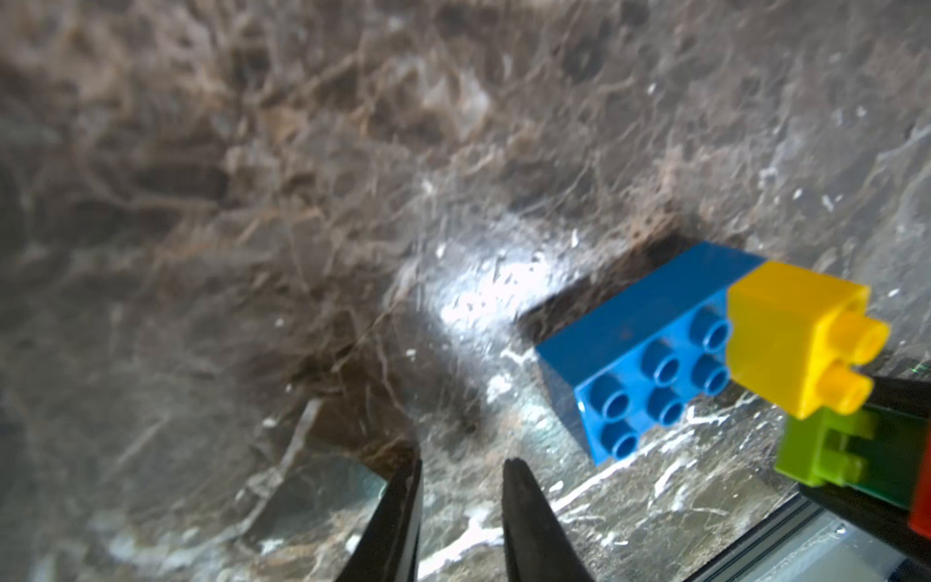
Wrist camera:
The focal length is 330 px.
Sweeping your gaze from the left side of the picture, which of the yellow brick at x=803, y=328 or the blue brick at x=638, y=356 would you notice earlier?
The blue brick.
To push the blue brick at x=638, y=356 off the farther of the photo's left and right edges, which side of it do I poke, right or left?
Right.
